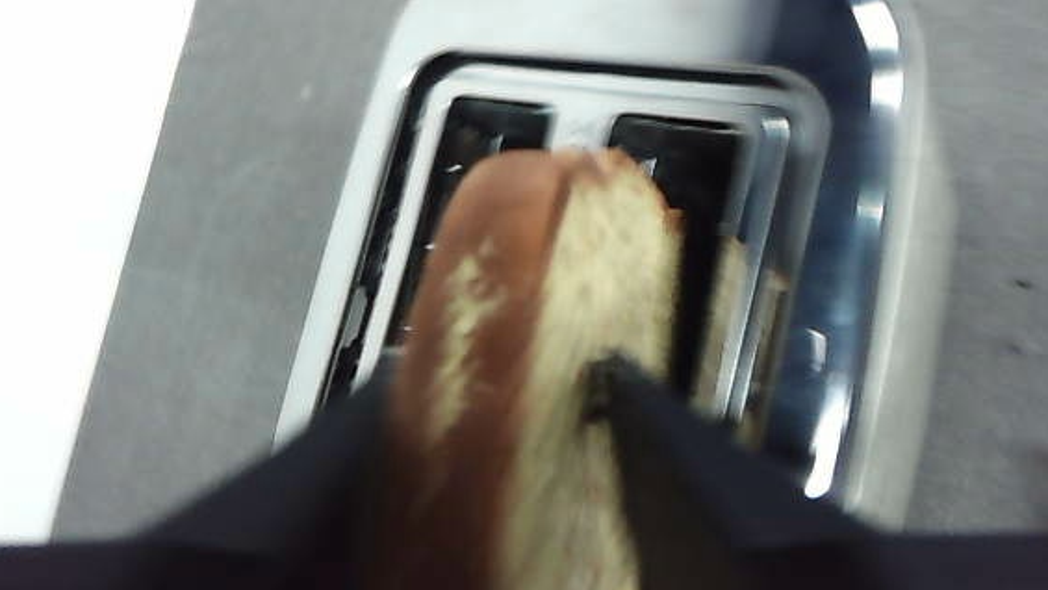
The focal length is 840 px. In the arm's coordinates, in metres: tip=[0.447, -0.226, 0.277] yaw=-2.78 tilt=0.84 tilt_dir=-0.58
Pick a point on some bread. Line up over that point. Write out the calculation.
Bread: pixel (499, 529)
Going straight down, the gripper lands at: (867, 426)
Gap right in the image ~ 0.022 m (as if seen from straight overhead; perspective puts the point's pixel left of the landing spot)
Gap up in the image ~ -0.019 m
Image right, in the arm's axes = (cos(yaw), sin(yaw)) = (cos(-2.78), sin(-2.78)) = (-0.935, -0.354)
Image up, in the arm's axes = (-sin(yaw), cos(yaw)) = (0.354, -0.935)
Move = gap right * image right + gap up * image up = 0.022 * (-0.935, -0.354) + (-0.019) * (0.354, -0.935) = (-0.027, 0.010) m
Goal = tip + move = (0.447, -0.226) + (-0.027, 0.010) = (0.420, -0.216) m
Distance to move = sqrt((-0.027)**2 + 0.010**2) = 0.029 m
Already lined up (within 0.02 m)? 0.029 >= 0.02, so no
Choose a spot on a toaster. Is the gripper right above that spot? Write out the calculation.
Toaster: pixel (735, 52)
Going straight down, the gripper lands at: (867, 426)
Gap right in the image ~ 0.017 m (as if seen from straight overhead; perspective puts the point's pixel left of the landing spot)
Gap up in the image ~ 0.084 m
Image right, in the arm's axes = (cos(yaw), sin(yaw)) = (cos(-2.78), sin(-2.78)) = (-0.935, -0.354)
Image up, in the arm's axes = (-sin(yaw), cos(yaw)) = (0.354, -0.935)
Move = gap right * image right + gap up * image up = 0.017 * (-0.935, -0.354) + 0.084 * (0.354, -0.935) = (0.014, -0.085) m
Goal = tip + move = (0.447, -0.226) + (0.014, -0.085) = (0.461, -0.311) m
Distance to move = sqrt(0.014**2 + (-0.085)**2) = 0.086 m
Lined up (within 0.02 m)? 0.086 >= 0.02, so no
